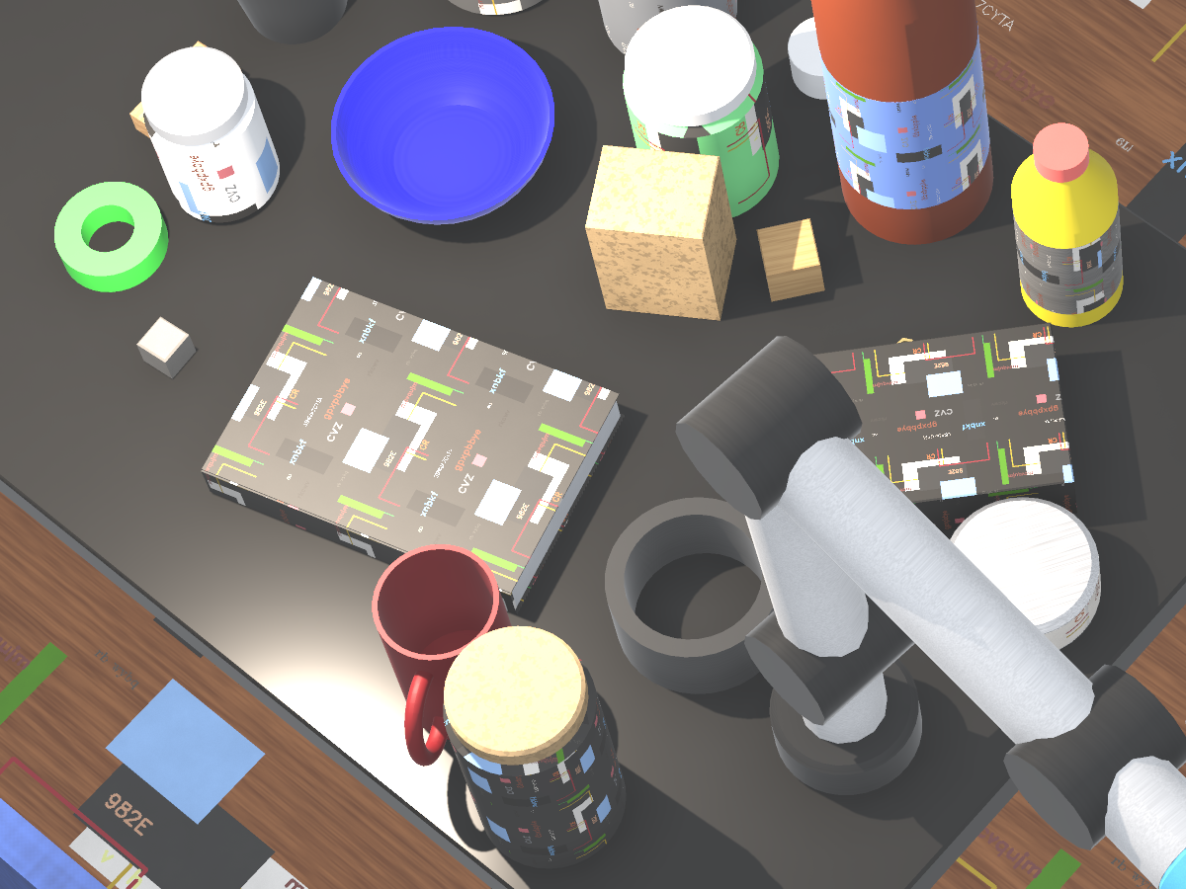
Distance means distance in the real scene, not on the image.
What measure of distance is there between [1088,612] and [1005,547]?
5.7cm

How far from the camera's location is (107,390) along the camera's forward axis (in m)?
2.704

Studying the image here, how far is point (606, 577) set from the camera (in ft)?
8.371

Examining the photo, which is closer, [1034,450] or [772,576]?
[772,576]

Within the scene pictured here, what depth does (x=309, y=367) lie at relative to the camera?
2663 mm

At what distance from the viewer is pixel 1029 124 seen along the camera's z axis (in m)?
3.550

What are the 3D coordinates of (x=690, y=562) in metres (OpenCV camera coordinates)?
(0.054, 0.066, 2.603)

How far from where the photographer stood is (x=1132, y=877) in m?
3.255

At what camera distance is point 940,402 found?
2584 mm

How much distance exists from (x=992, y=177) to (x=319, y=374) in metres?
0.404

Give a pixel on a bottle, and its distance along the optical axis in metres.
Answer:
(1067, 229), 2.547 metres

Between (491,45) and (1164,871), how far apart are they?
759 mm

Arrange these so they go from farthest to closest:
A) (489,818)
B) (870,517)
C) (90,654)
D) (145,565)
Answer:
(90,654), (145,565), (489,818), (870,517)

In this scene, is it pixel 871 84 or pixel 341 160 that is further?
pixel 341 160

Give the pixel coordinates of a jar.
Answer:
(210, 134)

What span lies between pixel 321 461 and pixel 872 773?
1.216 ft

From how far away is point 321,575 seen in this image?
263.0 cm

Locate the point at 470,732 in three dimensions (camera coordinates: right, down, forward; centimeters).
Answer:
(-6.3, 14.9, 240.5)

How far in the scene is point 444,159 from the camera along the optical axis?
2743mm
